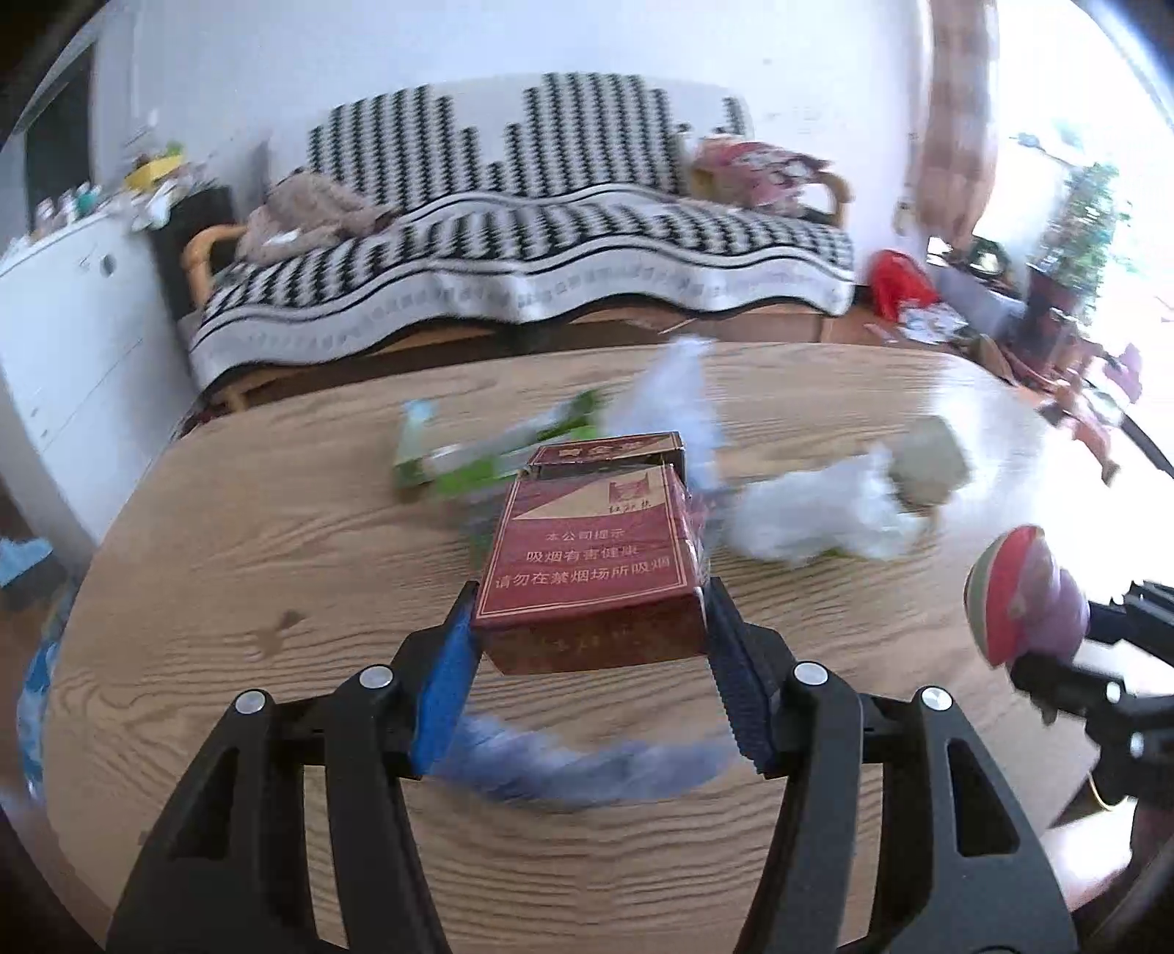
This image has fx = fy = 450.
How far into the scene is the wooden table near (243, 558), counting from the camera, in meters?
0.25 meters
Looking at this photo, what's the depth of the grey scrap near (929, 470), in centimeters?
26 centimeters
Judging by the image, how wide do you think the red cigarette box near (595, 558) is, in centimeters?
6 centimeters
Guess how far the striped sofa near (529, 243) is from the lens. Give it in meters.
0.82 meters
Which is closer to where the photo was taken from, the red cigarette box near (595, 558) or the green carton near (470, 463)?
the red cigarette box
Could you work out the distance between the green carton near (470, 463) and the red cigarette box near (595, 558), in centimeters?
17 centimeters
